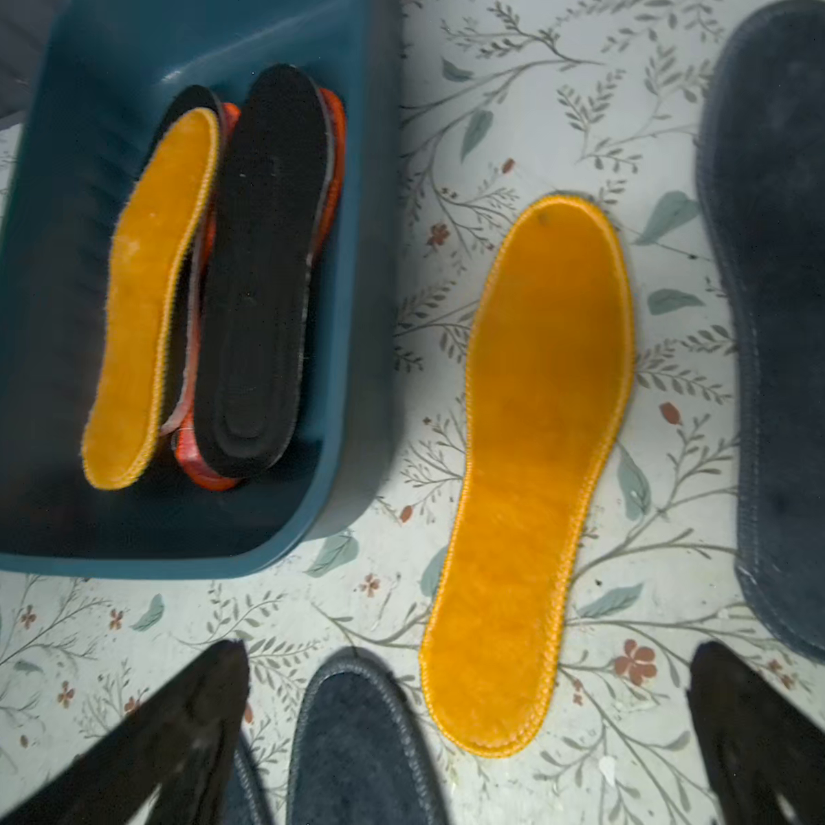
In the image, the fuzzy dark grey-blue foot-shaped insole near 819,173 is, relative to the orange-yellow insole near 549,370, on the right.
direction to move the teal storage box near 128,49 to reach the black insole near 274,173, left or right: right
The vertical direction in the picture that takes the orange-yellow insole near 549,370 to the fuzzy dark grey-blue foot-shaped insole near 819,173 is up.
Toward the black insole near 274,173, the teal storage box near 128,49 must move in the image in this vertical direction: down.
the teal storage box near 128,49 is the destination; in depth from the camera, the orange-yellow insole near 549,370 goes farther
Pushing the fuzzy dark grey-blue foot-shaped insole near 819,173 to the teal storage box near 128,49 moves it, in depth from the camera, farther
